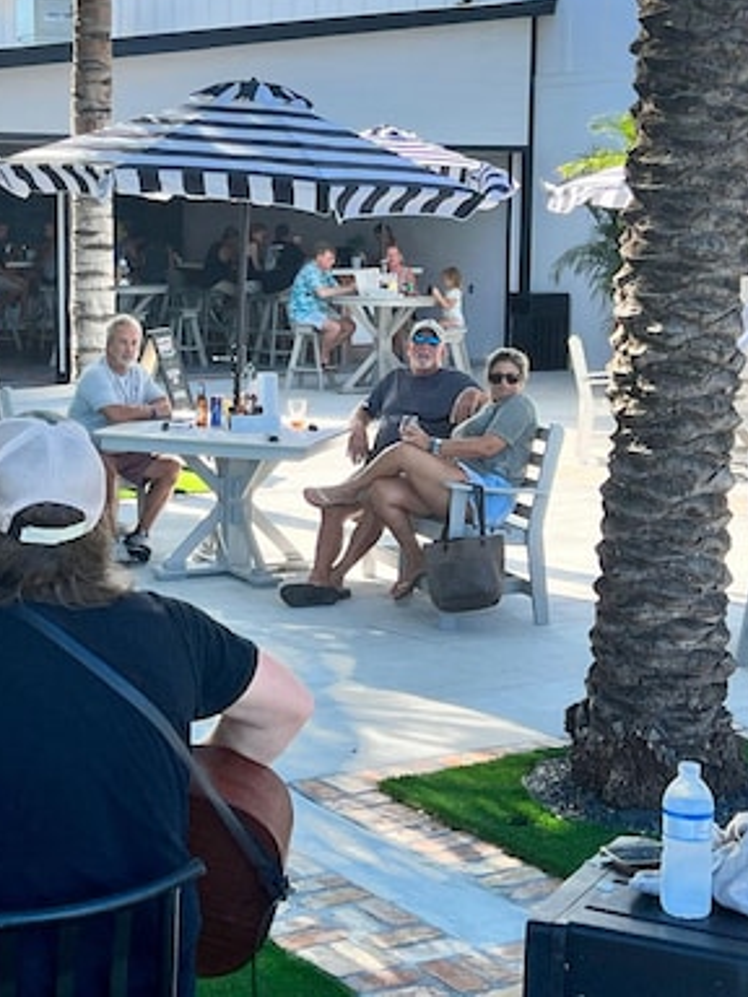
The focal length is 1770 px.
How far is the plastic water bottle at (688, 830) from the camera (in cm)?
297.1
